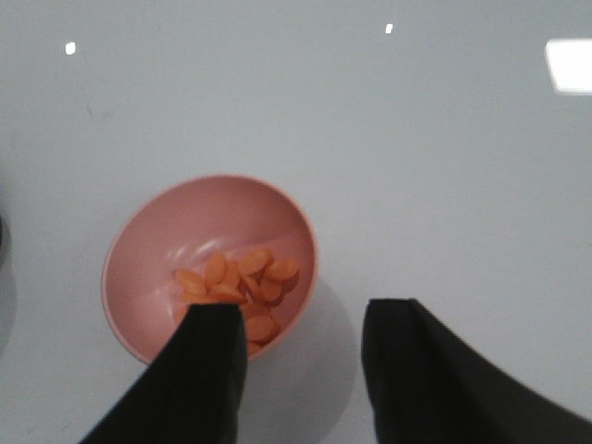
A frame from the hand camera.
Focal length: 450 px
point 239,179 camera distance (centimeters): 31.5
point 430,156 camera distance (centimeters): 37.7
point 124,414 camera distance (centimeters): 7.3
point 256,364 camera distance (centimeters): 30.4
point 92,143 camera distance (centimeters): 42.9
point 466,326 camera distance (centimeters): 30.2
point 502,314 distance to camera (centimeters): 30.4
